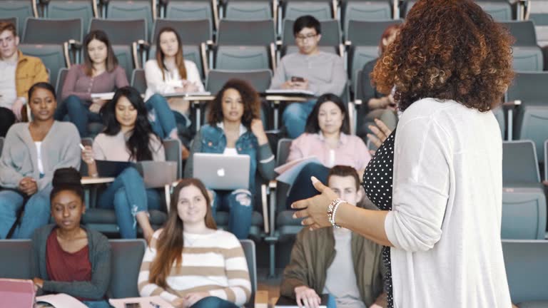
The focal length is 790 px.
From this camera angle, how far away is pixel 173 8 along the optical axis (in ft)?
21.8

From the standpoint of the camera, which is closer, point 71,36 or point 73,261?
point 73,261

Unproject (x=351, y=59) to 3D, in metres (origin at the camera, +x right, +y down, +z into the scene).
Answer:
(0.57, -0.69, 5.74)

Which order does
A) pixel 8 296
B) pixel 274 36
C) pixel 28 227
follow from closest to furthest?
1. pixel 8 296
2. pixel 28 227
3. pixel 274 36

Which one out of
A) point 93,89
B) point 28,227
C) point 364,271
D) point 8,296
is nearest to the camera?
point 8,296

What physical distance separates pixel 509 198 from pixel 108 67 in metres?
2.77

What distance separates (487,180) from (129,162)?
2.78 m

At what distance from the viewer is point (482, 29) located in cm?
153

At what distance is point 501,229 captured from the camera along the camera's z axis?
3738 millimetres

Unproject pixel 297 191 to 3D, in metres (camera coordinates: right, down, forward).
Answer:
(0.12, 0.19, 3.95)

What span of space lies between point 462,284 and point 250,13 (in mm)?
5352

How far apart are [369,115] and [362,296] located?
5.94 feet

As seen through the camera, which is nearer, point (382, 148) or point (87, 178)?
point (382, 148)

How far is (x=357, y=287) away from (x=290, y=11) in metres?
3.84

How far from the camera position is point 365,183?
1.67 metres

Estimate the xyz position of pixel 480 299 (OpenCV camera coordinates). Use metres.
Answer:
(0.40, 0.28, 1.51)

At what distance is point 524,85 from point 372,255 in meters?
2.48

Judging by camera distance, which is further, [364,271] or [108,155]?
[108,155]

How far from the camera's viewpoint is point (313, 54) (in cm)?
534

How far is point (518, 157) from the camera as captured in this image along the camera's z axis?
416cm

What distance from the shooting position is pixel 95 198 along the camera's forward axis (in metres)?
4.26

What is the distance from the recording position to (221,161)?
3.98 meters

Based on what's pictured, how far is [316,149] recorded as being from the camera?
4.27 metres
